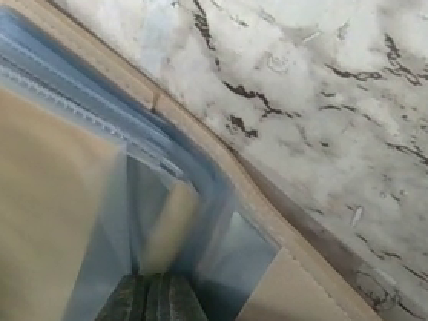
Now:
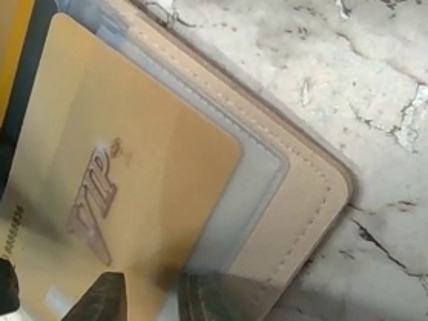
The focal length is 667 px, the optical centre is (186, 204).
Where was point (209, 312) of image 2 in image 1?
on the gripper
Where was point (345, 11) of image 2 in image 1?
out of view
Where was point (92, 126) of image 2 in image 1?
out of view
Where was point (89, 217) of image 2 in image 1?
out of view
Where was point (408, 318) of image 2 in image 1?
out of view
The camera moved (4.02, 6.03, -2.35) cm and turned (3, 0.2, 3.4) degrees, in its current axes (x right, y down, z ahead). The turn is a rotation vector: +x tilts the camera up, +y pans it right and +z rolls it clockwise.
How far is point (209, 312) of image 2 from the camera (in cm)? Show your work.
Same point in image 1: it moves with the camera, so can't triangulate
Depth by eye ≈ 11.6 cm
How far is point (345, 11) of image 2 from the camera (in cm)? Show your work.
Same point in image 1: out of view, so can't triangulate
Depth by eye ≈ 11.7 cm
